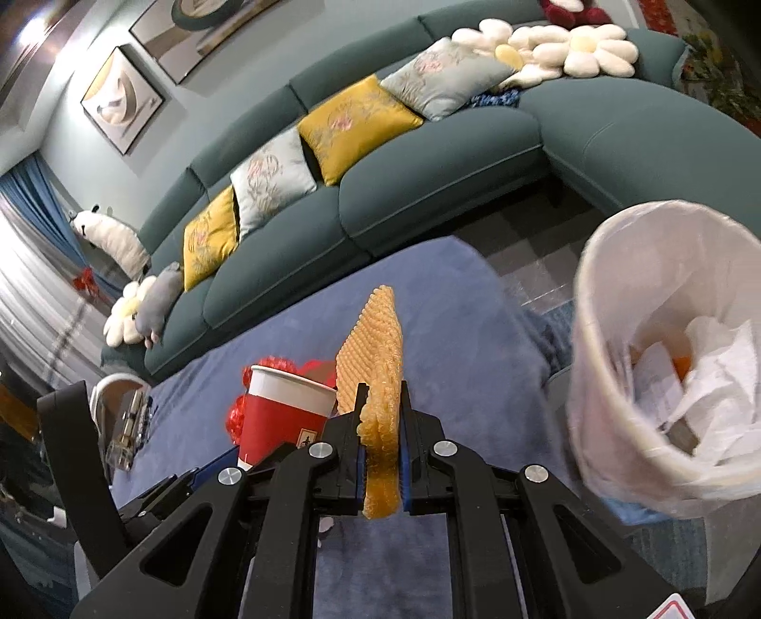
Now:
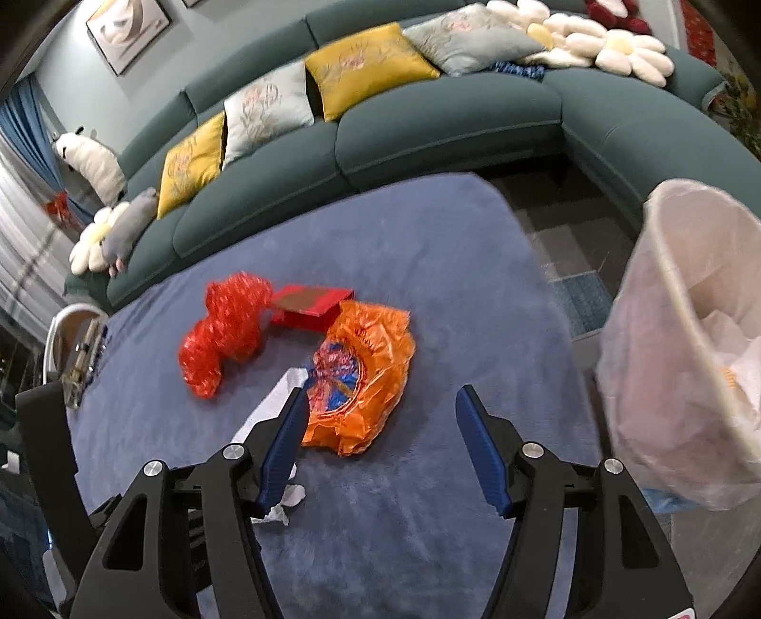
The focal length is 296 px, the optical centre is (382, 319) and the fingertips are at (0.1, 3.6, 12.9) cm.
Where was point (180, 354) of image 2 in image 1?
[227, 423]
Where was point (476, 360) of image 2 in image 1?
[455, 411]
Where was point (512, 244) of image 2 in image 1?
[486, 303]
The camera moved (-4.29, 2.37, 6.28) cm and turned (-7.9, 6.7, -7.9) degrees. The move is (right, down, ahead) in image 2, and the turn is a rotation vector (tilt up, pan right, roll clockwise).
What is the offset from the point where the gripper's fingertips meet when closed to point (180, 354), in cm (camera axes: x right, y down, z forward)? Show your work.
Match in image 1: (227, 423)
Lens distortion: too large to triangulate
Depth ≈ 27.3 cm
Right of the camera ≈ -22.7 cm
Down from the camera ≈ 3.9 cm
Offset = (right, down, depth) − fingertips = (-22.7, 3.9, 27.3) − (0.1, 3.6, 12.9) = (-22.8, 0.3, 14.4) cm
Between the fingers? no
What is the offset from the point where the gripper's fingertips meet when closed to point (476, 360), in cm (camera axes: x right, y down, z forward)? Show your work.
Match in image 1: (455, 411)
Lens distortion: small
Without the rotation = (455, 411) rotated by (7.9, -6.7, 7.9) degrees = (408, 373)
Parallax in x = 408 − 476 = -68 px
Pixels from centre = 408 − 382 = 26 px
Depth = (focal length × move right − pixels from centre × move ahead) ÷ parallax = (296 × (-4.29) − 26 × 6.28) ÷ (-68) = (-1269.84 − 163.28) ÷ (-68) = -1433.12 ÷ (-68) = 21.1 cm
Right of the camera ≈ 7.0 cm
Down from the camera ≈ 3.0 cm
Offset = (right, down, depth) − fingertips = (7.0, 3.0, 21.1) − (0.1, 3.6, 12.9) = (6.9, -0.6, 8.2) cm
Between the fingers? no
